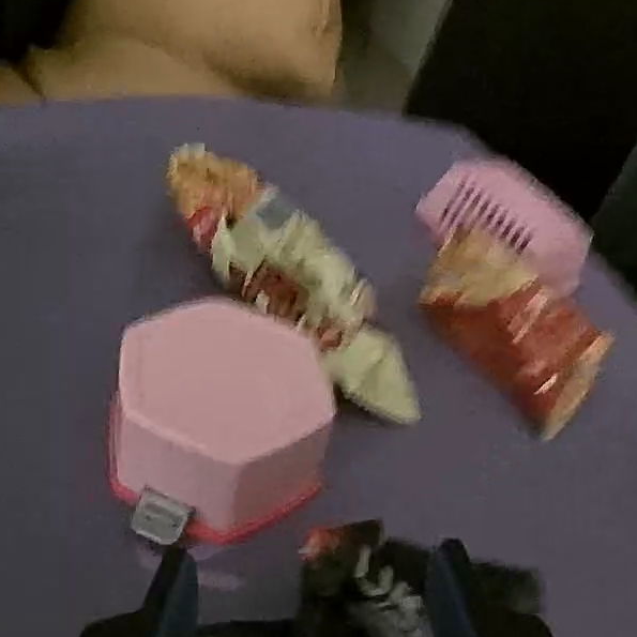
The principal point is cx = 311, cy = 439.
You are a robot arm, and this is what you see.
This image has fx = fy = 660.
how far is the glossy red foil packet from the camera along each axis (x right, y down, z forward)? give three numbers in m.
0.081, -0.028, 0.243

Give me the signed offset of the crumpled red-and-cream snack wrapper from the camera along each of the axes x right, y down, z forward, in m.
-0.007, -0.050, 0.237

